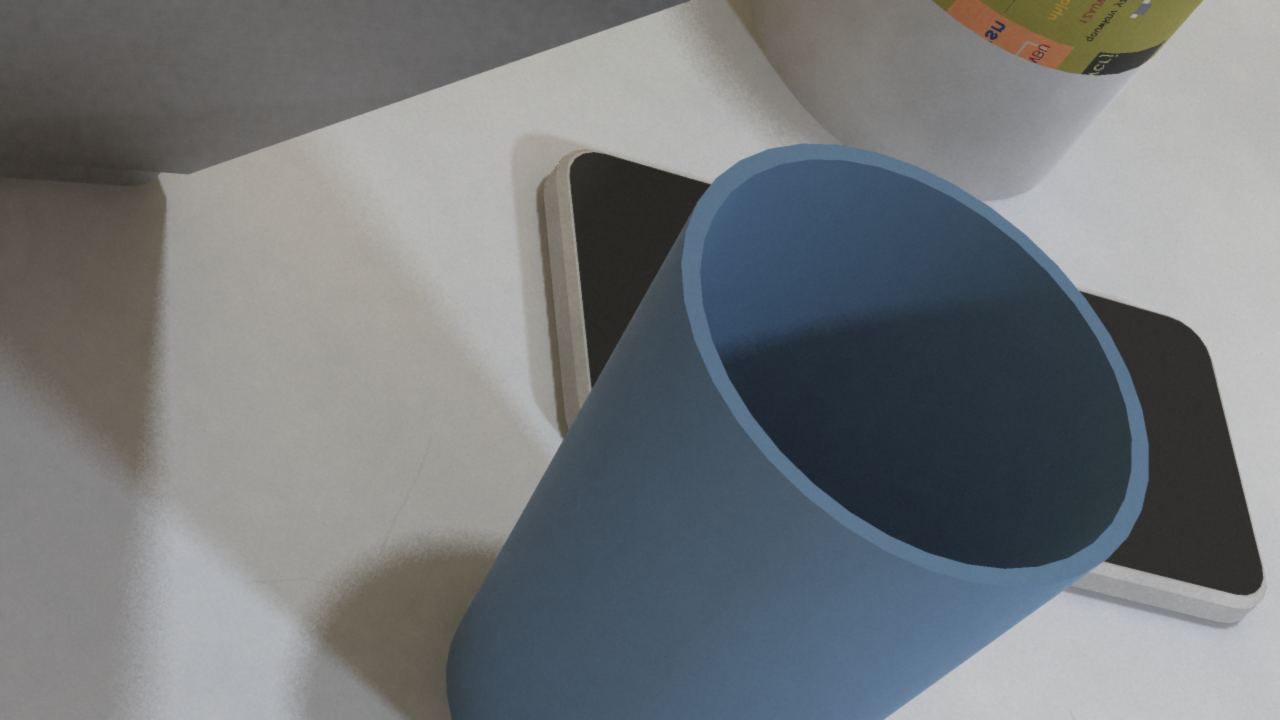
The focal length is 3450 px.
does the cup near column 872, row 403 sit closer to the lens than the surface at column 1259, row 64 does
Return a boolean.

true

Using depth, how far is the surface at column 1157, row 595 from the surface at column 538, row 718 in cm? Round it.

16 centimetres

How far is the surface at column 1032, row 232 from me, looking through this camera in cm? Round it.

70 centimetres

